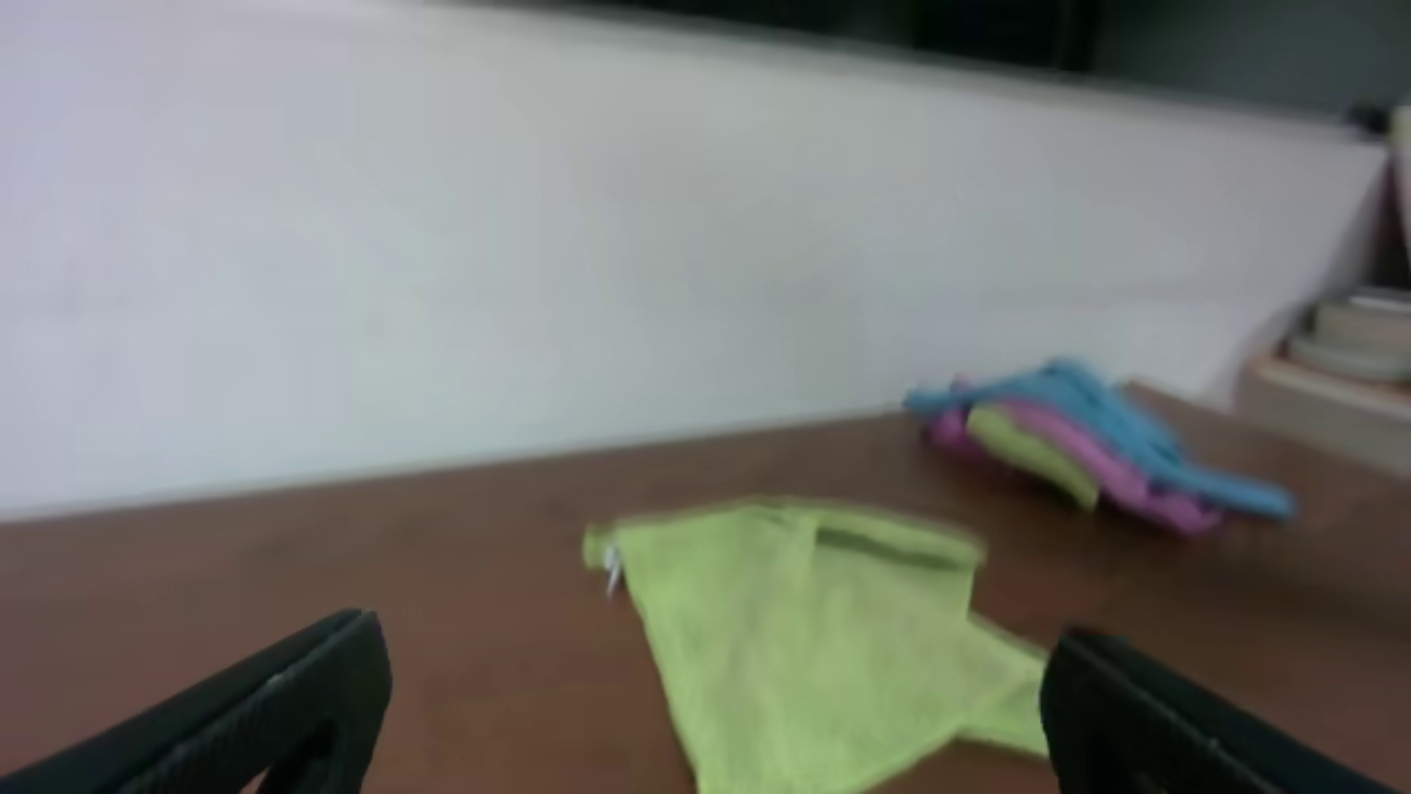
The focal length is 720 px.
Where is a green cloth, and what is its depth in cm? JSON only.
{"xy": [1026, 451], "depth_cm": 66.0}
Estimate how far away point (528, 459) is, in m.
0.637
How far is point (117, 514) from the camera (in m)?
0.502
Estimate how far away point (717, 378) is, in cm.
75.9
